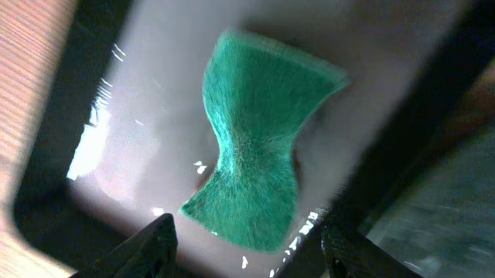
> Report the green sponge's offset above or below the gripper's aim line in the gripper's own frame. Report lengths in inches. Return JSON. Positive means down.
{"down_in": -1.6}
> Depth reading at the green sponge (inches)? Return JSON.
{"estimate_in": 5.0}
> What's the horizontal offset of the green sponge from the tool tip in this view (inches)? Return JSON. Use signs: + is right.
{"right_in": 0.4}
